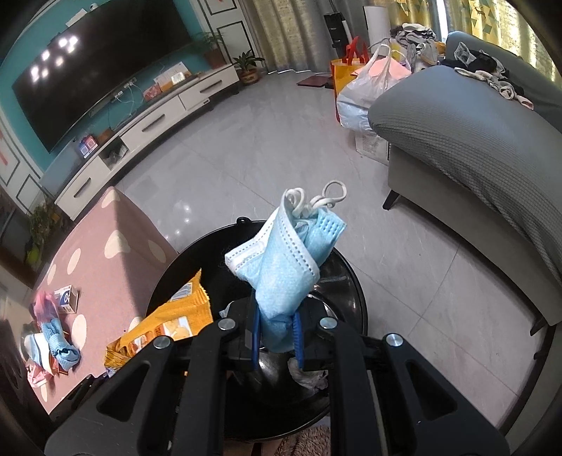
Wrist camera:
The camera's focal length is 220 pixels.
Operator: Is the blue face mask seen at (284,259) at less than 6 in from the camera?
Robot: Yes
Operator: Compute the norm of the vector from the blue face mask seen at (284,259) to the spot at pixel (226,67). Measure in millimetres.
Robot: The blue face mask seen at (284,259) and the spot at pixel (226,67) are 2106 mm apart.
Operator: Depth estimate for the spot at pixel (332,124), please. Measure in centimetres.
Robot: In this image, the depth of the spot at pixel (332,124) is roughly 104.0 cm.
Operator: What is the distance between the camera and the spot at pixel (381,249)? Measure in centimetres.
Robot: The spot at pixel (381,249) appears at a camera distance of 59.5 cm.
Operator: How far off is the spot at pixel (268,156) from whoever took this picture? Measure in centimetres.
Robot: The distance between the lens and the spot at pixel (268,156) is 99.4 cm.
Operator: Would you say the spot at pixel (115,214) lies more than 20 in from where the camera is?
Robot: No
